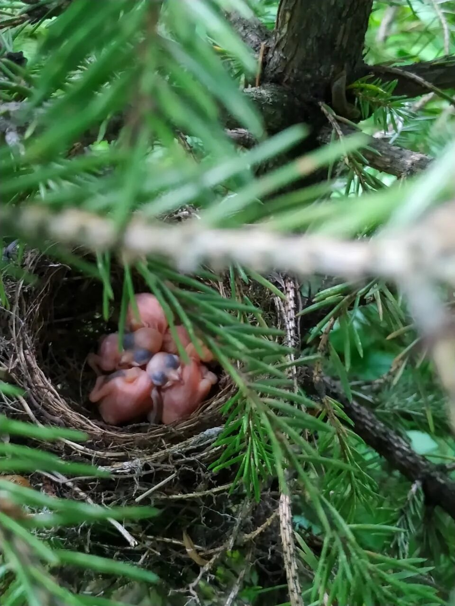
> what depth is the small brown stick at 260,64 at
The small brown stick at 260,64 sits about 40.6 cm away.
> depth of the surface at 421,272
Maybe 17.6 cm.
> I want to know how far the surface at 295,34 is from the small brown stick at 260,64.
The distance is about 2.8 cm.
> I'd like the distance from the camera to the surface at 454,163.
It's roughly 18.5 cm from the lens.
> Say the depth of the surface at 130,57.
21.2 cm.
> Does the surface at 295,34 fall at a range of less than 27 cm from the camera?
no
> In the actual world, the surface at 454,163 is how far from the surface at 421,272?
It comes to 3.1 cm.
